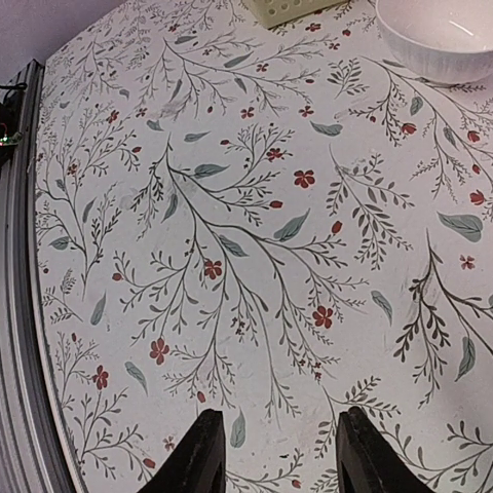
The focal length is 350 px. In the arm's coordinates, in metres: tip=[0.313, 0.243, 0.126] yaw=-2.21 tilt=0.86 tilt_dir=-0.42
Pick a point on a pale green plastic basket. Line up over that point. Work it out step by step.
Pale green plastic basket: at (272, 12)
Where the gripper would land: (327, 399)
Gap right in the image ≈ -0.023 m
Gap up in the image ≈ 0.367 m
Image right, in the arm's axes = (cos(yaw), sin(yaw)) = (cos(-2.21), sin(-2.21)) = (-0.597, -0.803)
Image up, in the arm's axes = (-sin(yaw), cos(yaw)) = (0.803, -0.597)
Move = gap right * image right + gap up * image up = -0.023 * (-0.597, -0.803) + 0.367 * (0.803, -0.597) = (0.308, -0.201) m
Goal = tip + move = (0.313, 0.243) + (0.308, -0.201) = (0.621, 0.042) m
Length of the move = sqrt(0.308^2 + (-0.201)^2) = 0.368 m
Lined up before moving (within 0.02 m)? 0.368 >= 0.02, so no
